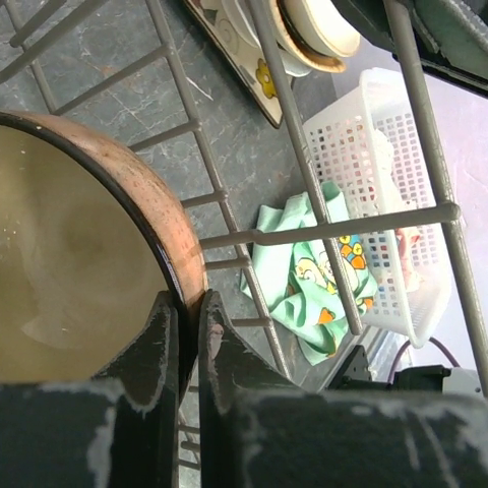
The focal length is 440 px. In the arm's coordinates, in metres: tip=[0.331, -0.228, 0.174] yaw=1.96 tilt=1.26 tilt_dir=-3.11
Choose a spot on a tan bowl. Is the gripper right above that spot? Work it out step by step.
Tan bowl: pixel (35, 226)
Going straight down, the gripper lands at: (74, 311)
Gap right in the picture ≈ -0.019 m
Gap up in the picture ≈ 0.037 m
Picture right, in the arm's axes = (cos(yaw), sin(yaw)) = (cos(1.96), sin(1.96)) = (-0.379, 0.925)
Picture up, in the arm's axes = (-sin(yaw), cos(yaw)) = (-0.925, -0.379)
Move = gap right × picture right + gap up × picture up = -0.019 × (-0.379, 0.925) + 0.037 × (-0.925, -0.379) = (-0.027, -0.032) m
New position = tip + move = (0.331, -0.228) + (-0.027, -0.032) = (0.304, -0.260) m
Distance to move = √((-0.027)² + (-0.032)²) = 0.042 m
Lined up (within 0.02 m)? 0.042 ≥ 0.02, so no
